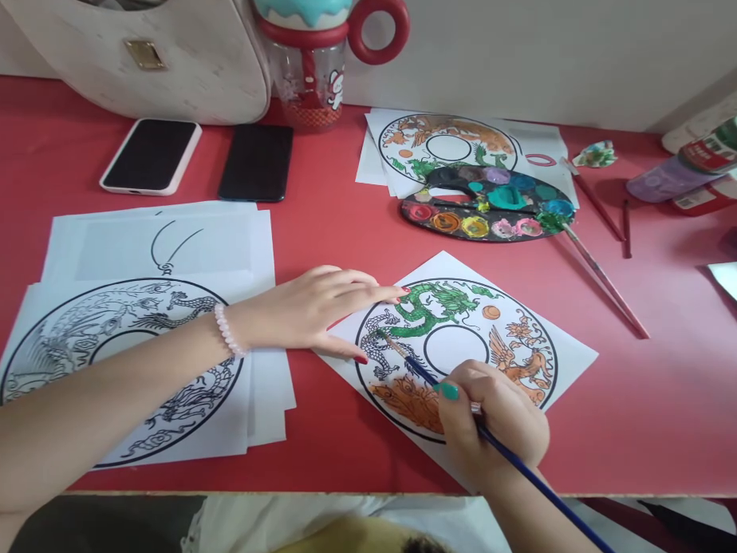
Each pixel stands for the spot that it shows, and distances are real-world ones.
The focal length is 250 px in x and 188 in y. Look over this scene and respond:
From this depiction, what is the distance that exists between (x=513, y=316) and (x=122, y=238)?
1.403ft

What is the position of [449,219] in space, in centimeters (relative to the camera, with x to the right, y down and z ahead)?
(9.5, -9.0, 30.7)

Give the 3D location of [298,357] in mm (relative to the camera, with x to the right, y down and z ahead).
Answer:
(-65, 100, 226)

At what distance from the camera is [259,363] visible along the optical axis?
21.8 cm

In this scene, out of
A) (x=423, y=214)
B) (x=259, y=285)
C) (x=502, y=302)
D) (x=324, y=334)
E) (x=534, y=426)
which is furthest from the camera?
(x=423, y=214)

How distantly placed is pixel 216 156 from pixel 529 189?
15.91 inches

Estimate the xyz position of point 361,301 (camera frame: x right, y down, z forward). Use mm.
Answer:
(-6, 27, 201)

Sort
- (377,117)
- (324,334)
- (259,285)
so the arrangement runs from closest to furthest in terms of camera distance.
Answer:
(324,334) → (259,285) → (377,117)

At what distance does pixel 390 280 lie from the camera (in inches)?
10.60

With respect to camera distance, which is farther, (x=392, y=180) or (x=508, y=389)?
(x=392, y=180)

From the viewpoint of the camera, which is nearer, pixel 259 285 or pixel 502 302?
pixel 259 285

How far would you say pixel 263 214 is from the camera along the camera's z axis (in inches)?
11.08

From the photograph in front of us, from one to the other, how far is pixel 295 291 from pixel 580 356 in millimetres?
287

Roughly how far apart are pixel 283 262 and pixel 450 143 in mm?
323

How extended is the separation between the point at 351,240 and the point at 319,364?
0.565ft

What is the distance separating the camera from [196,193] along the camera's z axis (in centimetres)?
28.1

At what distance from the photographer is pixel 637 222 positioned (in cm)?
35.0

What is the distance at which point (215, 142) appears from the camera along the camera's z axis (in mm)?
315

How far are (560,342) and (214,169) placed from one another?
46.4 cm

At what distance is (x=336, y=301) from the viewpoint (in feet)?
0.658

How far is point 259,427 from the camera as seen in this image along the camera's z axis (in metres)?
0.196

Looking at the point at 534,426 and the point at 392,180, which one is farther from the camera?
the point at 392,180

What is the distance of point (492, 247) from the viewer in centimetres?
30.2
